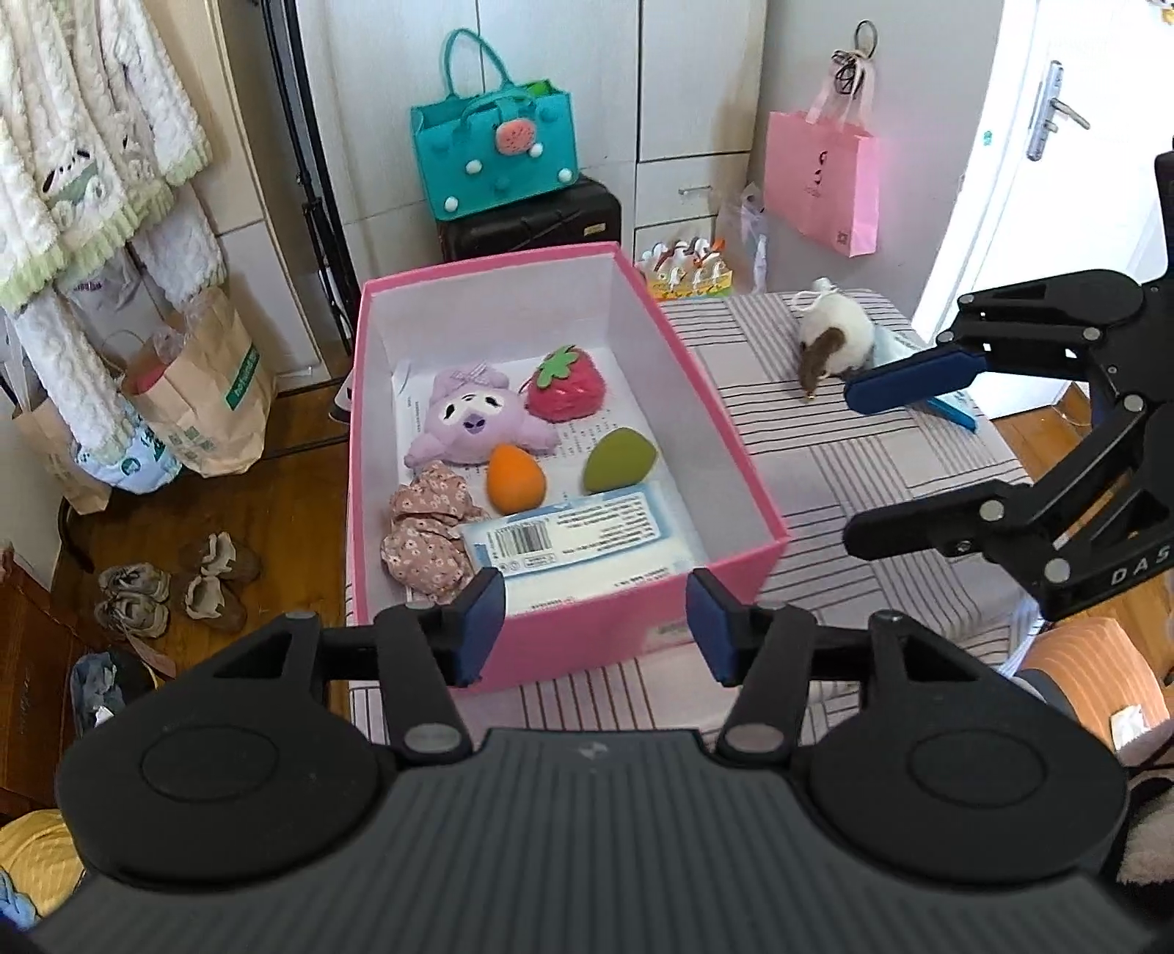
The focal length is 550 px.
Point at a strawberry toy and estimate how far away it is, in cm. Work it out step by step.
Pixel: (566, 386)
Endpoints: (545, 360), (578, 418)
Apparent size = √((578 - 545)² + (418 - 360)²) = 67 px
Actual size ≈ 5.3 cm
Distance = focal length · actual size / apparent size = 550 · 5.3 / 67 = 43.5 cm
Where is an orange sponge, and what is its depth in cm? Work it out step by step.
Pixel: (515, 478)
Endpoints: (486, 479), (546, 479)
Apparent size = 546 - 486 = 60 px
Actual size ≈ 4.0 cm
Distance = focal length · actual size / apparent size = 550 · 4.0 / 60 = 36.7 cm
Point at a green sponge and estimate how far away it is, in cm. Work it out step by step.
Pixel: (618, 459)
Endpoints: (584, 466), (656, 450)
Apparent size = √((656 - 584)² + (466 - 450)²) = 74 px
Actual size ≈ 5.1 cm
Distance = focal length · actual size / apparent size = 550 · 5.1 / 74 = 37.9 cm
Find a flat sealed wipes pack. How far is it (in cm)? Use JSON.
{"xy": [579, 539], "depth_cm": 33.5}
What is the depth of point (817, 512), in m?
0.382
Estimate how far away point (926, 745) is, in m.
0.051
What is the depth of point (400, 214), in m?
1.042
